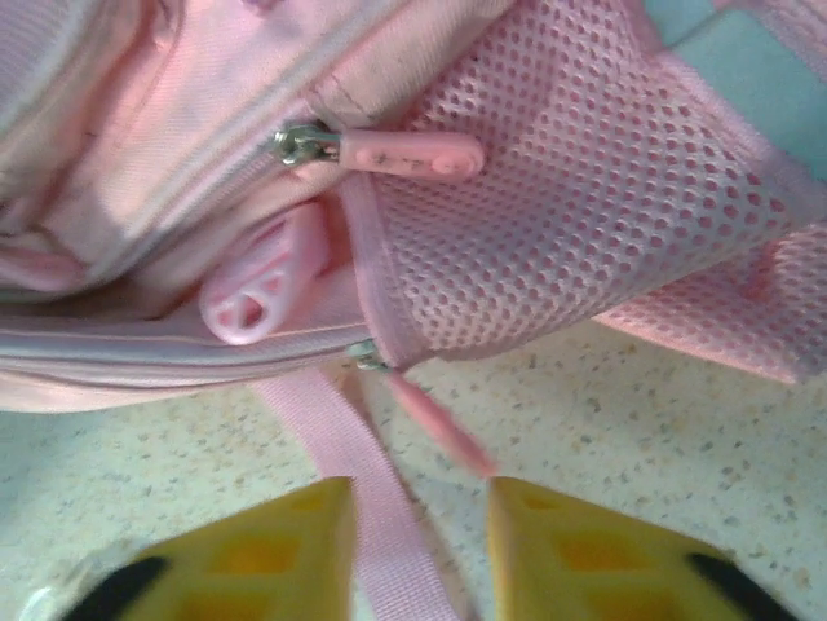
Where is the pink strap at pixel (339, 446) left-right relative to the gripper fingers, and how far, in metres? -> 0.028 m left
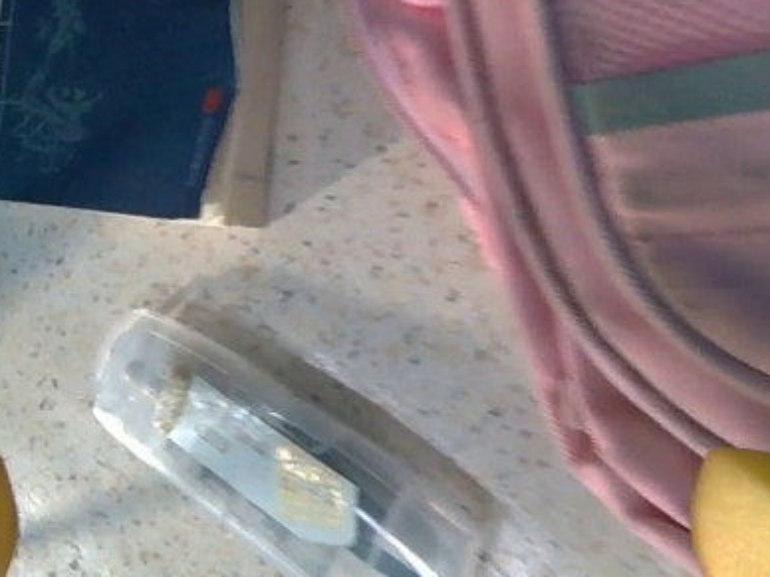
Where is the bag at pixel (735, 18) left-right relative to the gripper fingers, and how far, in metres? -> 0.060 m right
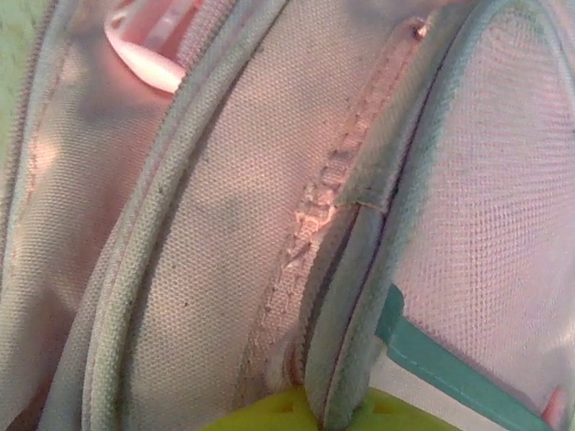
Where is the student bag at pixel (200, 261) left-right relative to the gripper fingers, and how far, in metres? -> 0.027 m left
